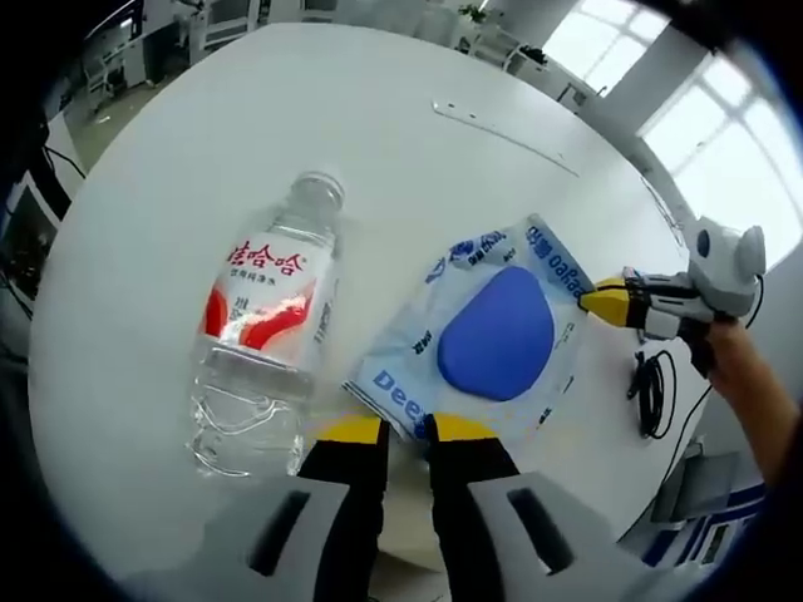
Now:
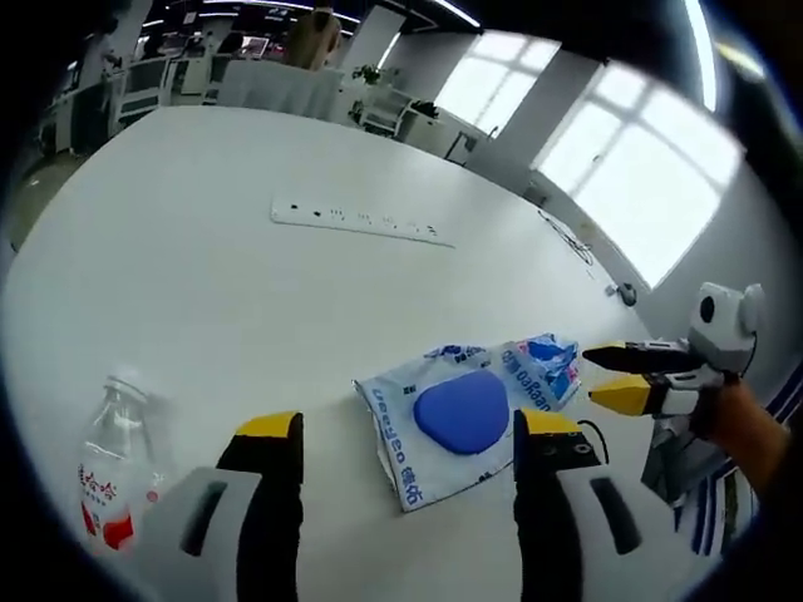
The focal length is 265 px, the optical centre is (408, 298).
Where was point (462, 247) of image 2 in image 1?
[583, 179]
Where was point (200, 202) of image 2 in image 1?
[359, 87]
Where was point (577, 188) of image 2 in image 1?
[678, 169]
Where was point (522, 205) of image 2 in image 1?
[628, 165]
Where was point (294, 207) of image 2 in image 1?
[451, 106]
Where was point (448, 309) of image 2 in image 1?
[576, 219]
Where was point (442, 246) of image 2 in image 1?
[568, 172]
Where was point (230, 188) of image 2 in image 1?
[385, 82]
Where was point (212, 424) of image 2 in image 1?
[396, 244]
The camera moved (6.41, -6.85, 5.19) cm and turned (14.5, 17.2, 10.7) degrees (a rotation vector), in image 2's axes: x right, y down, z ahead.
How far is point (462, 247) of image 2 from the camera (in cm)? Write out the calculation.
In image 1: (583, 179)
Lens distortion: too large to triangulate
Depth ≈ 45.7 cm
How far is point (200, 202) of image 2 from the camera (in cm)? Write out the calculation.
In image 1: (359, 87)
Lens distortion: too large to triangulate
Depth ≈ 23.6 cm
